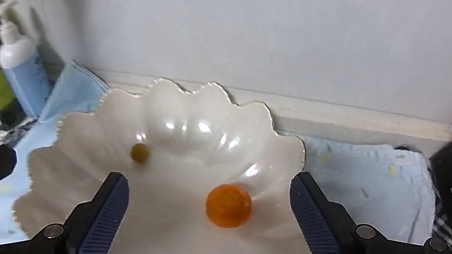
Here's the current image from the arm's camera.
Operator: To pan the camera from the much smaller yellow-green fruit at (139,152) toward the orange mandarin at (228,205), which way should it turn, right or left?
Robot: Right
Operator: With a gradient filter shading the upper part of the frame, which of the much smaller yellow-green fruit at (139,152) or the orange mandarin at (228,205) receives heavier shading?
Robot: The much smaller yellow-green fruit
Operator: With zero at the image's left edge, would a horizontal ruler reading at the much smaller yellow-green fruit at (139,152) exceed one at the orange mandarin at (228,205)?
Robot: No
